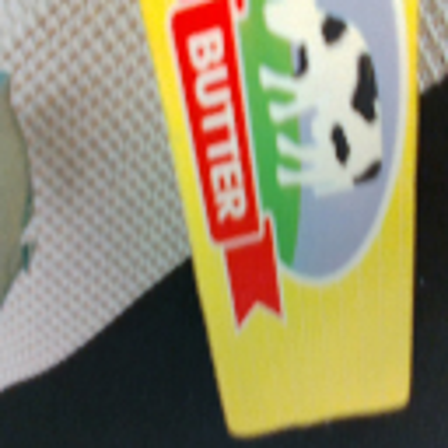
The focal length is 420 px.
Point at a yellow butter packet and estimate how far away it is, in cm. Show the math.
Position in the image: (292, 124)
Endpoints: (187, 218), (411, 218)
Apparent span = 411 − 187 = 224 px
Actual span ≈ 3.1 cm
Distance = focal length × actual span ÷ apparent span = 420 × 3.1 ÷ 224 = 5.8 cm
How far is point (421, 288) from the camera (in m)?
0.089
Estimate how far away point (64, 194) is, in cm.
8.0
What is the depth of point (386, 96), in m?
0.054
